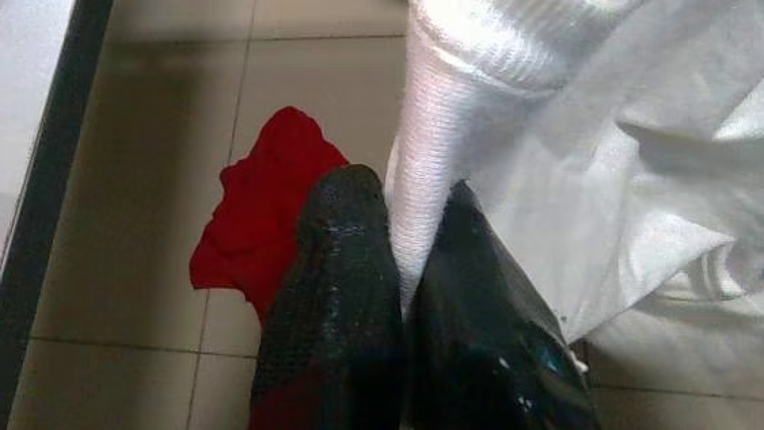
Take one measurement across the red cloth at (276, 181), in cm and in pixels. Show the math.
Actual span ≈ 31.5 cm
Edge pixels: (222, 286), (310, 118)
Apparent span = √((310 − 222)² + (286 − 118)²) = 190 px
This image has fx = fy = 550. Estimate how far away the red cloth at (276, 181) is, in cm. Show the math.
Depth = focal length × actual span ÷ apparent span = 550 × 31.5 ÷ 190 = 91.2 cm
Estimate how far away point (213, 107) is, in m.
1.00
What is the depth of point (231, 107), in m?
0.99
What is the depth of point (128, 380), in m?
0.85
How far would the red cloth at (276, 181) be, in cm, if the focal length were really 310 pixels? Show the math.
Depth = focal length × actual span ÷ apparent span = 310 × 31.5 ÷ 190 = 51.4 cm
